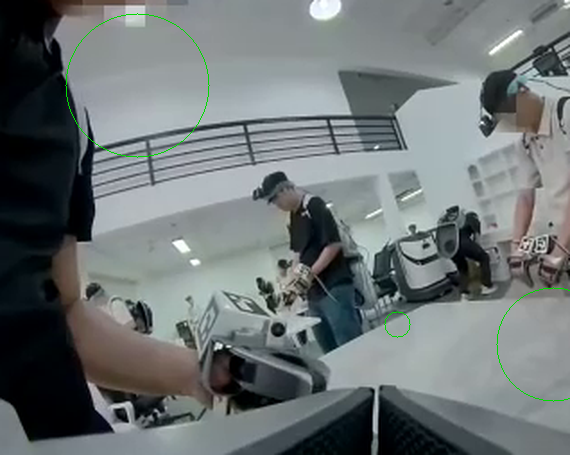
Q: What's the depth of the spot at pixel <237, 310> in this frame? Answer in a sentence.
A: The spot at pixel <237, 310> sits 0.30 metres from the camera.
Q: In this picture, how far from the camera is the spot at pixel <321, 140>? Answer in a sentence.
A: The spot at pixel <321, 140> sits 5.03 metres from the camera.
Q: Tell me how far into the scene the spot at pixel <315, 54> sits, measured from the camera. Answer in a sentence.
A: Looking through the camera, the spot at pixel <315, 54> is about 5.45 metres away.
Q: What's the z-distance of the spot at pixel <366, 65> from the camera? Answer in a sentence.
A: From the viewpoint of this photo, the spot at pixel <366, 65> is 5.65 metres away.
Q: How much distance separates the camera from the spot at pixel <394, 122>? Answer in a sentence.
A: Seen from the camera, the spot at pixel <394, 122> lies at a depth of 5.38 metres.
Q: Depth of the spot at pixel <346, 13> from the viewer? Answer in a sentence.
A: From the viewpoint of this photo, the spot at pixel <346, 13> is 5.02 metres away.
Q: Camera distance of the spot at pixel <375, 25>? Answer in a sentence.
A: Looking through the camera, the spot at pixel <375, 25> is about 5.36 metres away.
